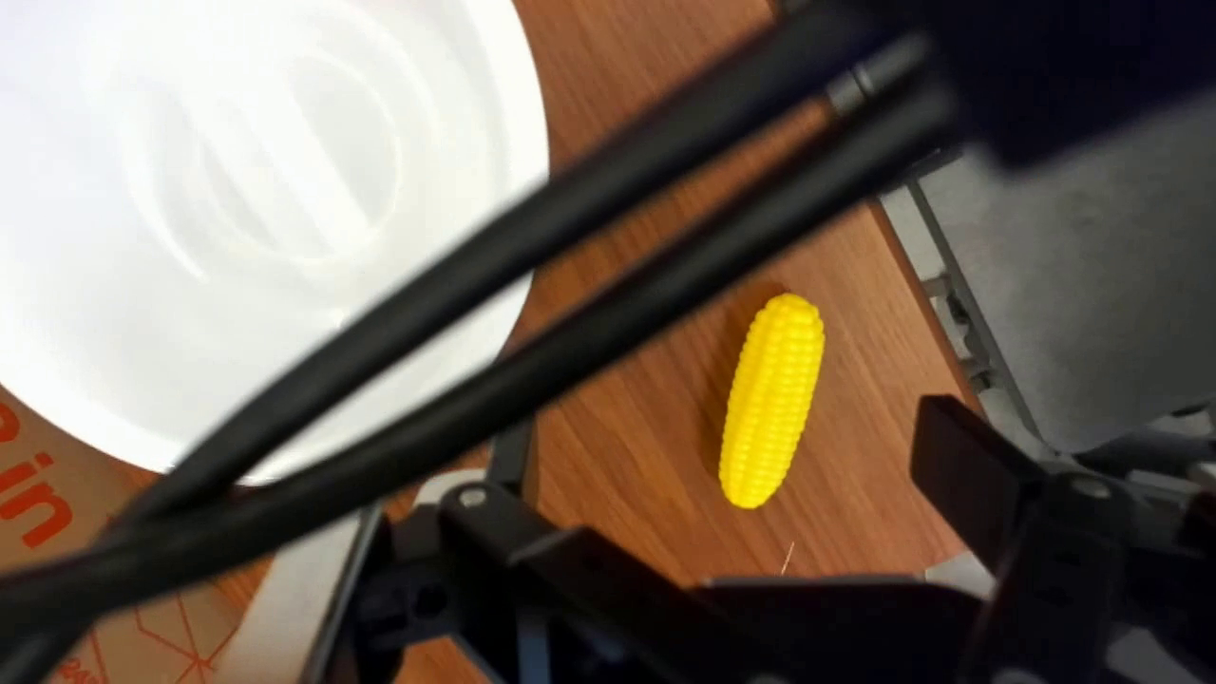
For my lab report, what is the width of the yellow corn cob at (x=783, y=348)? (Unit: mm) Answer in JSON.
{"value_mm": 30}

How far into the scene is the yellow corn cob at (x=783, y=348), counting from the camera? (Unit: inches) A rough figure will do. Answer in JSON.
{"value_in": 10}

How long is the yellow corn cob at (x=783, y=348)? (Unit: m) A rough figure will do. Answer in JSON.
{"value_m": 0.09}

